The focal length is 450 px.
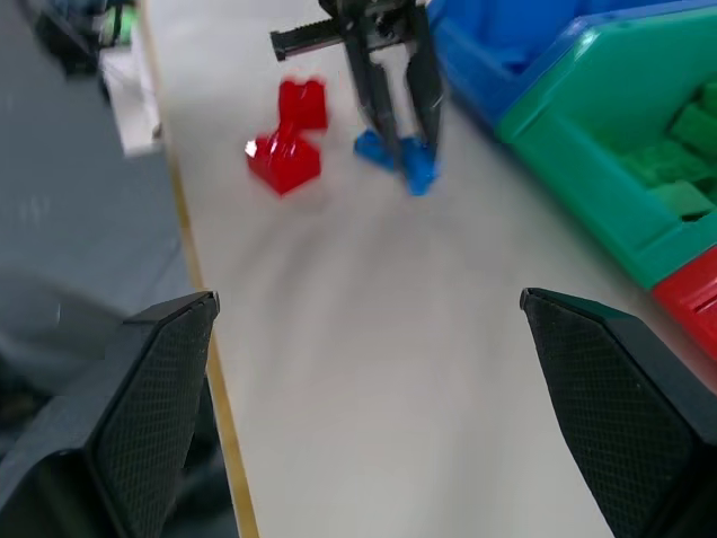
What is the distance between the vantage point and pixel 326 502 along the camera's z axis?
15.4cm

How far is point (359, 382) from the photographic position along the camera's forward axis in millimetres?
184

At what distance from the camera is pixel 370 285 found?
215mm

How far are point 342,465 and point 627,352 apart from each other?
120mm

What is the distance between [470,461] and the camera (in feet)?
0.54

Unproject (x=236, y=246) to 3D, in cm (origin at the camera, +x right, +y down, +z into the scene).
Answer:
(-6.3, -1.2, 22.8)

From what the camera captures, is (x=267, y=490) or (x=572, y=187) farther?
(x=572, y=187)

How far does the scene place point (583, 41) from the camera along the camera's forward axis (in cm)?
22.4

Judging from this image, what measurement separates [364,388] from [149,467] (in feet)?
0.40

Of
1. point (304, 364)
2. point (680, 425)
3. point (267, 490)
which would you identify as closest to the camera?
point (680, 425)

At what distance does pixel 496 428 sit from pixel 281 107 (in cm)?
22.1

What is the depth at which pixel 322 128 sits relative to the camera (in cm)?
28.9

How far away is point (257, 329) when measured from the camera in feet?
0.65

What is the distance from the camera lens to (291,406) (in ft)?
0.58

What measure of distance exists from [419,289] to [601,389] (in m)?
0.14

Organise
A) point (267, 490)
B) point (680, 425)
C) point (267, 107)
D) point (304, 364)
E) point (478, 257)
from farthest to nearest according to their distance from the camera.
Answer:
point (267, 107) > point (478, 257) > point (304, 364) > point (267, 490) > point (680, 425)

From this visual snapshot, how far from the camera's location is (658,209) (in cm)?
19.2

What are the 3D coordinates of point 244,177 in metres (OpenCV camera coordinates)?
(-0.067, -0.054, 0.262)

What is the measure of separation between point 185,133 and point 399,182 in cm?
14.3

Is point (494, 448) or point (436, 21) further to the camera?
point (436, 21)

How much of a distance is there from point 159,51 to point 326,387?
0.32 metres

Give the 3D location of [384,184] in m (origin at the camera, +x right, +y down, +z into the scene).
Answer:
(0.015, -0.049, 0.261)

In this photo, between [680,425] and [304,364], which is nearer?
[680,425]
